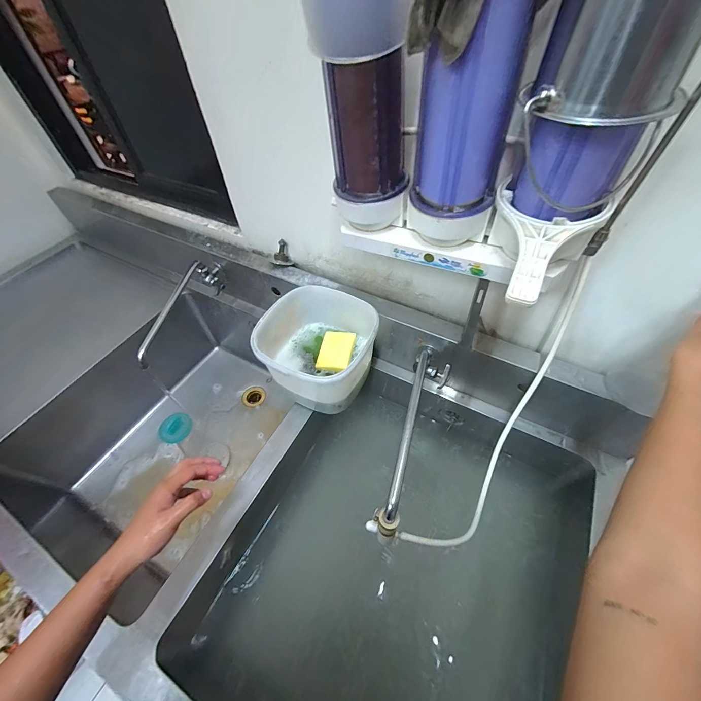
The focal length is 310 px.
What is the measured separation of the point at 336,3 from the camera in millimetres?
304

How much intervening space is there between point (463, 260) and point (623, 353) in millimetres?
340

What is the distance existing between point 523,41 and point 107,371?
1049 millimetres

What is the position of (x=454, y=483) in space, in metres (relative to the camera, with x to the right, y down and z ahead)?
(0.229, 0.293, 0.692)

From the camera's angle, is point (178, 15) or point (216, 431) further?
point (216, 431)

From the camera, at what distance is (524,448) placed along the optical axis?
687 mm

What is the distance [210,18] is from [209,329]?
0.781 meters

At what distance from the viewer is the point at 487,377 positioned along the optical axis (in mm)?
667

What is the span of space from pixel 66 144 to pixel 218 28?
0.825 meters

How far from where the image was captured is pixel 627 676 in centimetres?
19.5

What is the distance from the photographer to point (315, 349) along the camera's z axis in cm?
71.2

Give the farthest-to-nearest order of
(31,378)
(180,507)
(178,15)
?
(31,378), (178,15), (180,507)

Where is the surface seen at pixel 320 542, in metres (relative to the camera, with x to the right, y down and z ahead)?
(-0.062, 0.396, 0.646)

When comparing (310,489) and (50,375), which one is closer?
(310,489)

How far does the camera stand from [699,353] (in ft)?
1.182

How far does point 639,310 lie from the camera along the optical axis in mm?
502

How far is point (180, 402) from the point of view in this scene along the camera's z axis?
3.334ft

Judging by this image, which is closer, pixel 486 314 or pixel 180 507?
pixel 180 507

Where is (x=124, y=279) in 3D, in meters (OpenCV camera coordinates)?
(-0.715, -0.225, 0.991)

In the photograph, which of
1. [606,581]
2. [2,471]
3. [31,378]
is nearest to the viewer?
[606,581]

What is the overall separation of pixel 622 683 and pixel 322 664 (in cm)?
51.1

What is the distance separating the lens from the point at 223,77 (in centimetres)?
62.3

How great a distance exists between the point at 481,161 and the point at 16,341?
121.5 cm
